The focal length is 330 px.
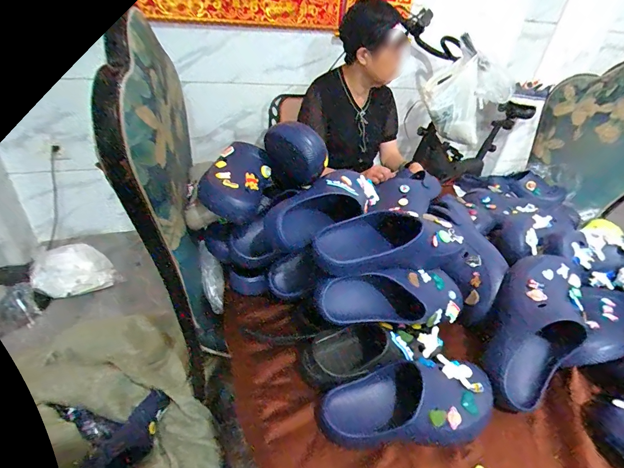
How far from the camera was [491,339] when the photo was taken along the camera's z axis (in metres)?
0.588

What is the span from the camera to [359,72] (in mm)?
1132

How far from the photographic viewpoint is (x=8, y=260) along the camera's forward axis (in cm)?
155.1

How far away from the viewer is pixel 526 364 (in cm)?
54.2

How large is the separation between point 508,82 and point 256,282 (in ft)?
5.042

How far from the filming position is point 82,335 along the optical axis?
1.124m

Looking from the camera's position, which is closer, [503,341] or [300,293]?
[503,341]

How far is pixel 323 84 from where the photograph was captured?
4.013 feet

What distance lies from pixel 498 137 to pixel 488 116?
17.6 cm

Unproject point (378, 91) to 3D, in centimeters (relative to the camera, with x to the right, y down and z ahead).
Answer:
(23.9, -51.1, 119.5)

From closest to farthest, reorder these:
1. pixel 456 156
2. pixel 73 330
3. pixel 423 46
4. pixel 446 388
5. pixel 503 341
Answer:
pixel 446 388, pixel 503 341, pixel 73 330, pixel 423 46, pixel 456 156

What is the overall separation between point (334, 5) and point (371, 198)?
1365 mm

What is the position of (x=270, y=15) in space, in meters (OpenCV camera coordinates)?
(-0.183, -0.965, 1.477)

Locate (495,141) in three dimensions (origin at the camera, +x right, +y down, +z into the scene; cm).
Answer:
(116.4, -58.7, 211.8)

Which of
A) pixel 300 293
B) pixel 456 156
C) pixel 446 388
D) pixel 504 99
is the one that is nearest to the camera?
pixel 446 388

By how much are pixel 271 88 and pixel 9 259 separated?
4.926 feet

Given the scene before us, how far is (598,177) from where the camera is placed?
3.695ft

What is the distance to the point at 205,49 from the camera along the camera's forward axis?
1332 mm

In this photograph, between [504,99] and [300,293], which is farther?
[504,99]

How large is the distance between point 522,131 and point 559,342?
2007mm

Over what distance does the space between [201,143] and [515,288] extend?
1.493m

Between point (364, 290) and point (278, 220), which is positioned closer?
point (364, 290)

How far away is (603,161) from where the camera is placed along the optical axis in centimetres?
112.0
